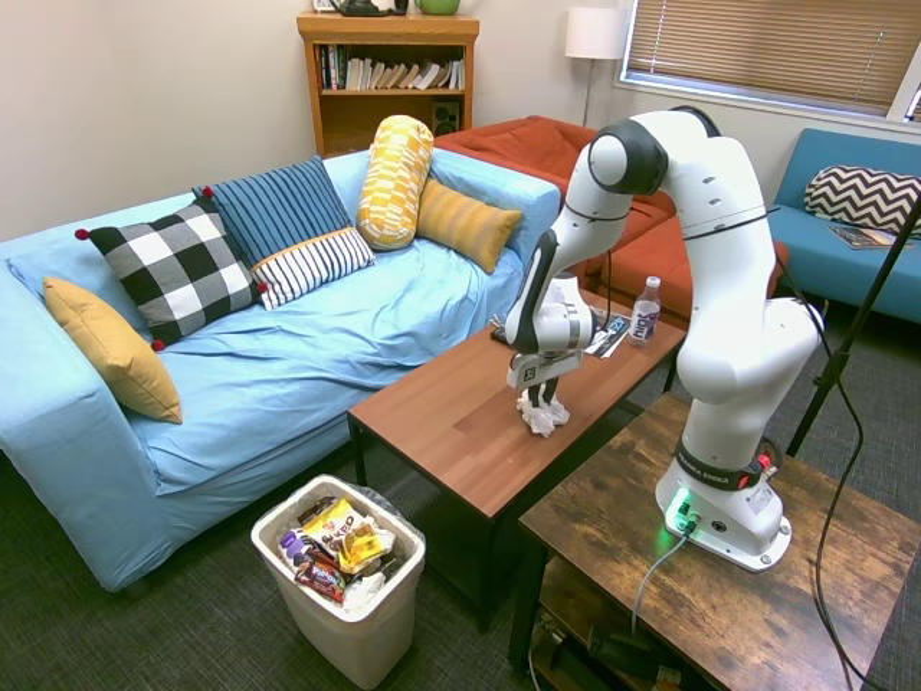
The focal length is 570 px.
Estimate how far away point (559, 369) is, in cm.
129.8
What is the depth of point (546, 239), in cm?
101.5
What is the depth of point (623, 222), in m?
0.969
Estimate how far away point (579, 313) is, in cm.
110.9
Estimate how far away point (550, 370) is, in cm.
128.3
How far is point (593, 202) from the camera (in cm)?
94.0
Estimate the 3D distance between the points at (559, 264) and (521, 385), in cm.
33.8
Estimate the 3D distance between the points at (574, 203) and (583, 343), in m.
0.284
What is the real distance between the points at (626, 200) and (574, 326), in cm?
26.4
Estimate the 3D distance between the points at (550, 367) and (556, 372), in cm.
2.6
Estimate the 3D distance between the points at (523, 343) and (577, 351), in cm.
26.4
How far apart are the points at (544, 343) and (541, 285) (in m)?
0.119
